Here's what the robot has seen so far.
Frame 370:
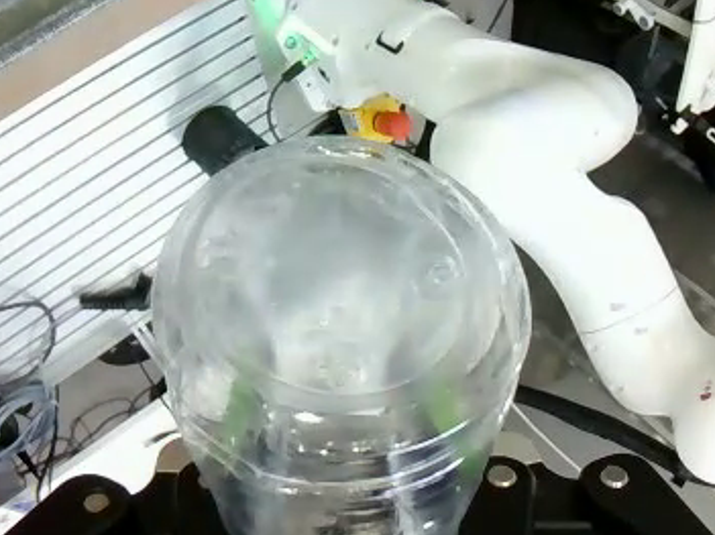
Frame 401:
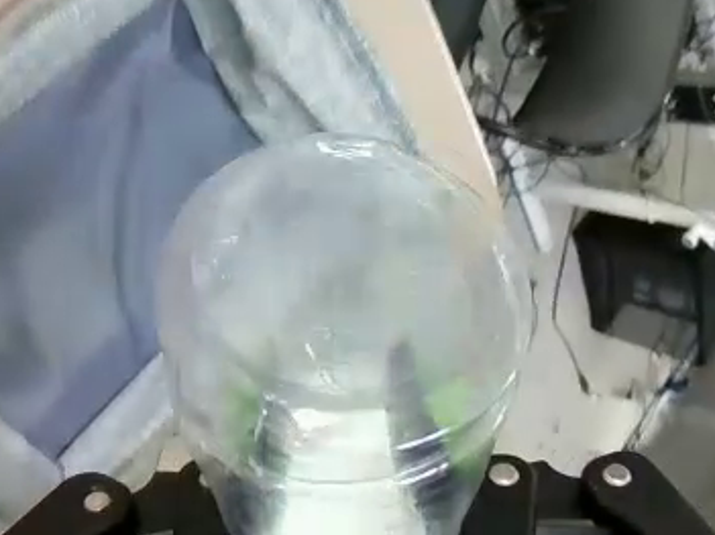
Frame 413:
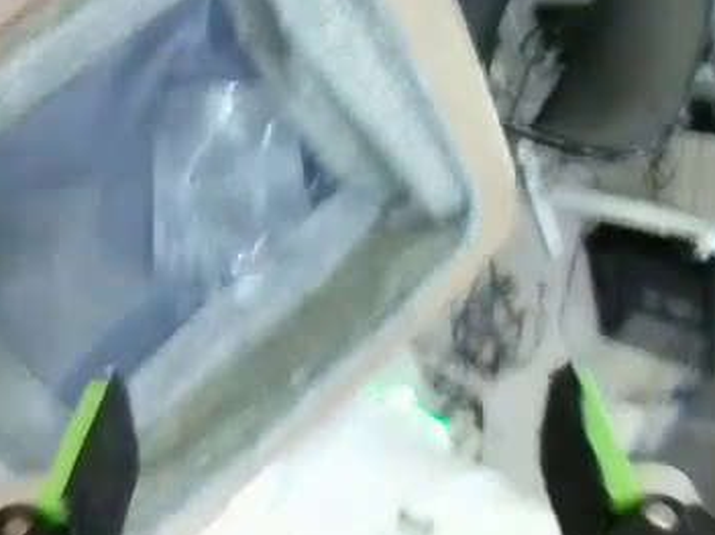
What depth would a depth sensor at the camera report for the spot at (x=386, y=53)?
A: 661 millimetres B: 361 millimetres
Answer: B: 361 millimetres
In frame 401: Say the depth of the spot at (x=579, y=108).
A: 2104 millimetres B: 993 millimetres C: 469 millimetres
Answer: B: 993 millimetres
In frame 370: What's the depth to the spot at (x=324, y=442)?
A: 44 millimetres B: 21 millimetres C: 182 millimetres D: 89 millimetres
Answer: D: 89 millimetres
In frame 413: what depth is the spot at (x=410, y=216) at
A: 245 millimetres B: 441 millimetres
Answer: B: 441 millimetres
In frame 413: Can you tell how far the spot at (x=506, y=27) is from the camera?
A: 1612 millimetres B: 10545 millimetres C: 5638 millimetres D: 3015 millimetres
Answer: A: 1612 millimetres
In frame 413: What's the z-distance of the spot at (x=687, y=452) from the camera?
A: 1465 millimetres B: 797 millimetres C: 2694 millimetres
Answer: C: 2694 millimetres
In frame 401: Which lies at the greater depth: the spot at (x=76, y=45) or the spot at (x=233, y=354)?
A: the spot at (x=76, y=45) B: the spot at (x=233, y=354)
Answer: A: the spot at (x=76, y=45)
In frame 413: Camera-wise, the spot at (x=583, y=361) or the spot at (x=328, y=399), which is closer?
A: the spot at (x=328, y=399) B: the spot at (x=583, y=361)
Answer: A: the spot at (x=328, y=399)
